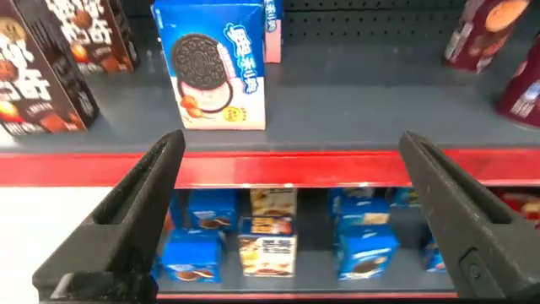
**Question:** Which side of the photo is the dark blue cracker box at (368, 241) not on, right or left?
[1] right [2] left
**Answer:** 2

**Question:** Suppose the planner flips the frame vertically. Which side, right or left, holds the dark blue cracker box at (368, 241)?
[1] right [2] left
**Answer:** 1

